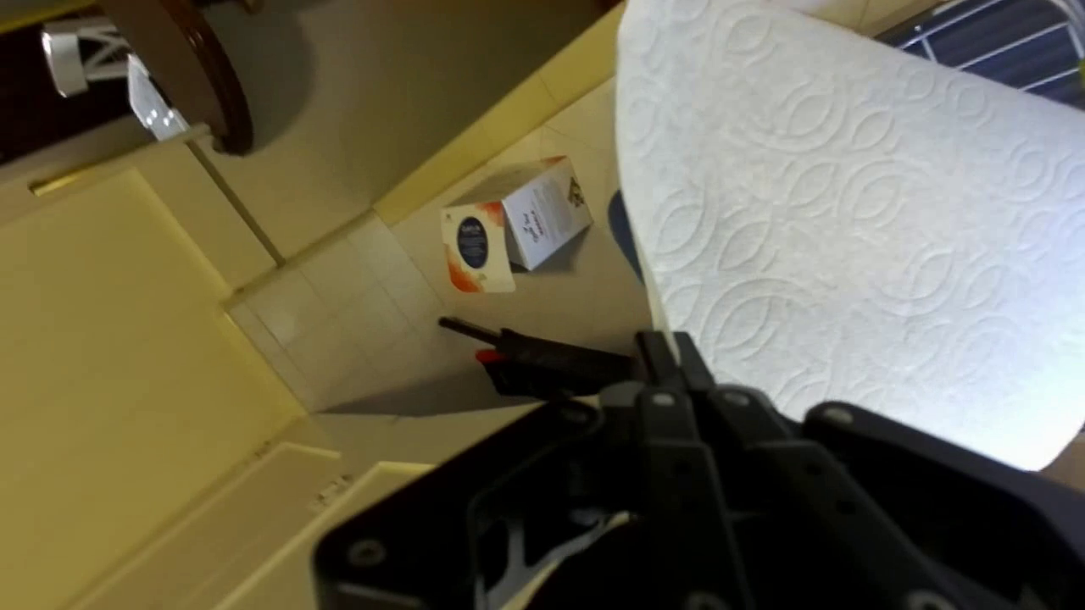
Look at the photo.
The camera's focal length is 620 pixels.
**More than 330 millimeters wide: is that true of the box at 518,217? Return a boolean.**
False

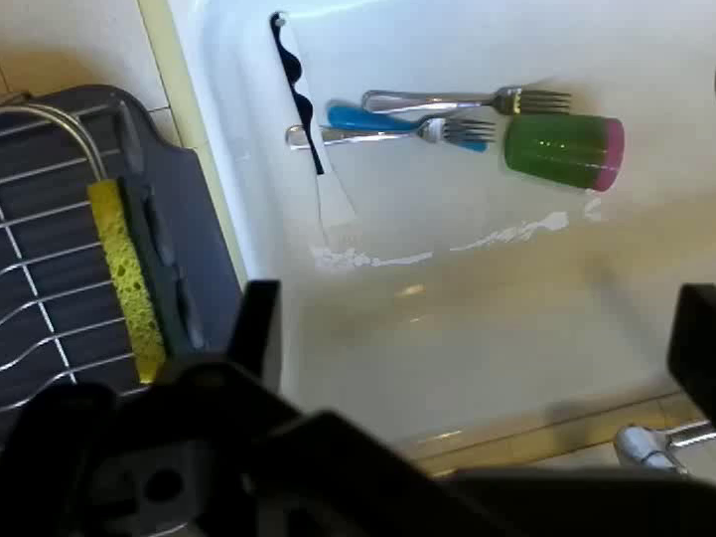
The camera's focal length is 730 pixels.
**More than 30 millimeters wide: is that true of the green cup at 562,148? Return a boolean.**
True

